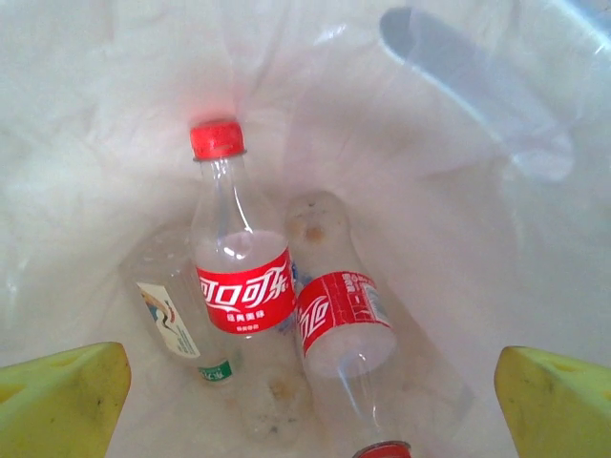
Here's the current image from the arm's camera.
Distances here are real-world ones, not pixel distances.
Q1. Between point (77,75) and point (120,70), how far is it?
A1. 1.7 cm.

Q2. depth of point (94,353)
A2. 8.2 cm.

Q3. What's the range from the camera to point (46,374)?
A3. 7.2 cm.

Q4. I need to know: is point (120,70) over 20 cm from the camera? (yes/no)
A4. No.

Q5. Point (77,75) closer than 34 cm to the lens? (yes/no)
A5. Yes.

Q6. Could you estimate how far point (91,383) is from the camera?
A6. 7.9 cm.

